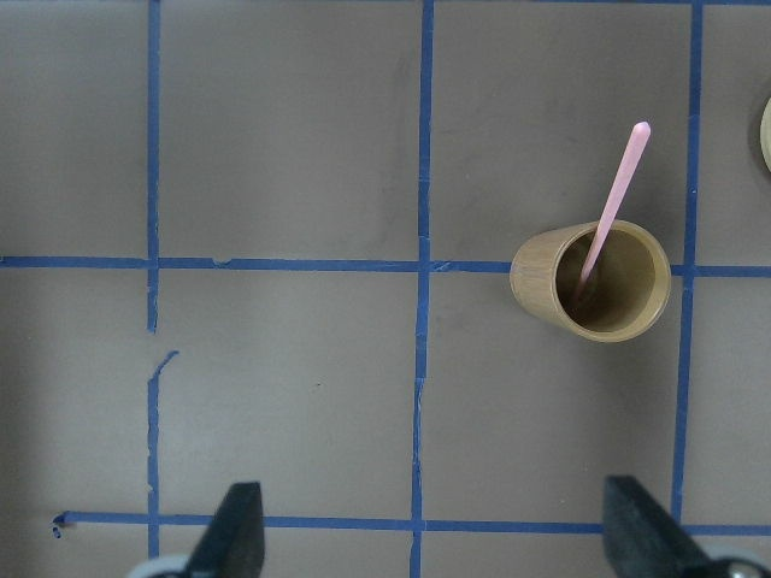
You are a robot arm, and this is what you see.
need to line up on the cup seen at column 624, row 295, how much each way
right 6.6 inches, then up 0.9 inches
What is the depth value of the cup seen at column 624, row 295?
approximately 16.9 inches
